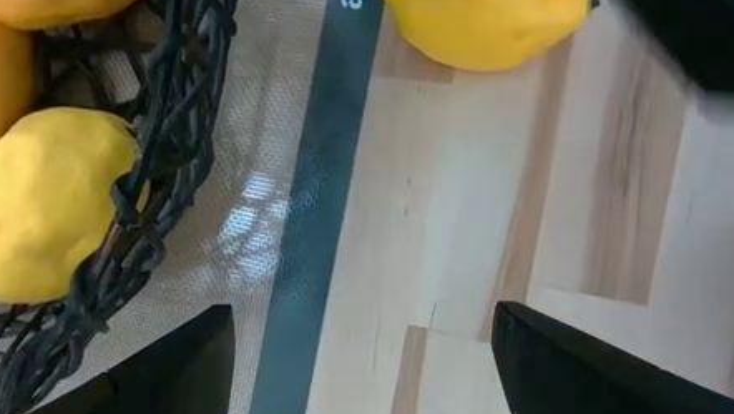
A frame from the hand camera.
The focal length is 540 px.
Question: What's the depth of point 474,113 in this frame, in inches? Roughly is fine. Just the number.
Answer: 9

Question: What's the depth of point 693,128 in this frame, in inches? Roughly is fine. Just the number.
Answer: 8

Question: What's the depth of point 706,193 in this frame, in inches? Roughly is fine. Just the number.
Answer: 8

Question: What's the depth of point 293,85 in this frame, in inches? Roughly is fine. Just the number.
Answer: 9

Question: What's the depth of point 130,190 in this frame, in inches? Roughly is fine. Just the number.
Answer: 6

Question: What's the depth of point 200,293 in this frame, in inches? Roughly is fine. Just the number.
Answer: 9

